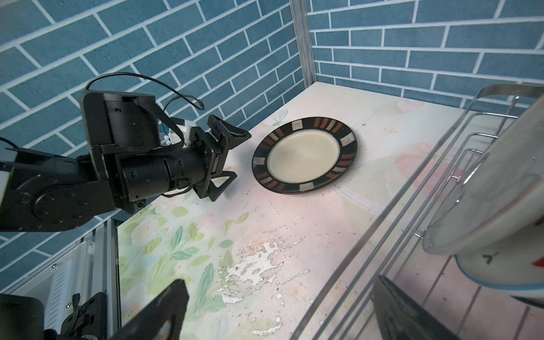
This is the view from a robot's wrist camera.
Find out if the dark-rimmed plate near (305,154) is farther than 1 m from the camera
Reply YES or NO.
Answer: NO.
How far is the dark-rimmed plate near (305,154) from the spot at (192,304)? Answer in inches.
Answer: 13.1 in.
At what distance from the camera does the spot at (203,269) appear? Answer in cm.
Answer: 33.1 cm.
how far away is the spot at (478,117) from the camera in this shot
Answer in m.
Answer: 0.367 m.
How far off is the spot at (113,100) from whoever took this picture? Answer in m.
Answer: 0.196 m.
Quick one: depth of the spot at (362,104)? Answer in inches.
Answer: 19.5 in.
